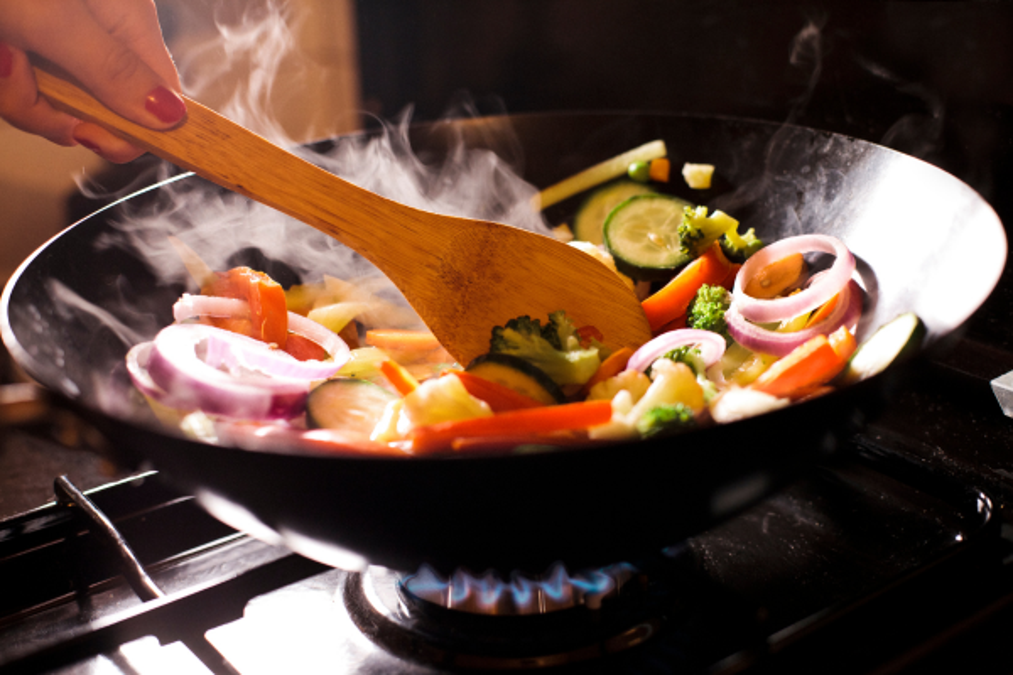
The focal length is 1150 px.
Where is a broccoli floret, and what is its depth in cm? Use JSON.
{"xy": [547, 348], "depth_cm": 34.8}
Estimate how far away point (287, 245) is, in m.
0.438
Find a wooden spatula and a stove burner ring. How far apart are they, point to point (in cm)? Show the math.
Wooden spatula: at (395, 232), depth ≈ 37.5 cm
Stove burner ring: at (490, 631), depth ≈ 31.3 cm
Difference in the image plane ≈ 11.9 cm
Depth difference = 37.5 - 31.3 = 6.2 cm
Distance = √(difference in the image plane² + depth difference²) = √(11.9² + 6.2²) = 13.4 cm
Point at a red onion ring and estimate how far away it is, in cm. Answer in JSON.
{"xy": [294, 326], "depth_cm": 39.0}
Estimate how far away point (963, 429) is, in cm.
40.8
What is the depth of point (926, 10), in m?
0.423
